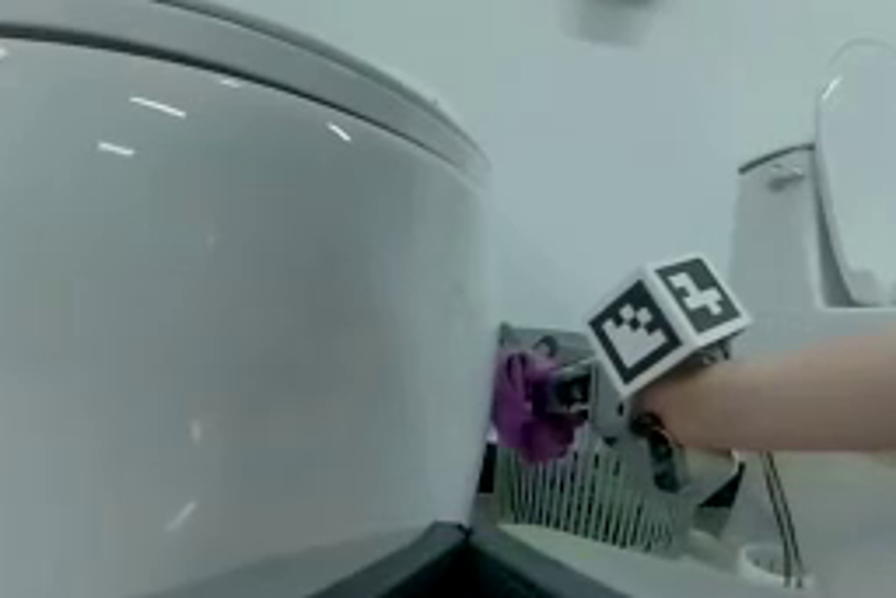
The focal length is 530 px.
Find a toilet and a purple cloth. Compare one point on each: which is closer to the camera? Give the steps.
Toilet: pixel (859, 225), depth ~ 58.1 cm
Purple cloth: pixel (540, 438), depth ~ 45.2 cm
Compare the depths: 45.2 < 58.1
Closer to the camera: purple cloth
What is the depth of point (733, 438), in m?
0.308
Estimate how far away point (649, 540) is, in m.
0.613
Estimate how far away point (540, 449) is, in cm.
45.6
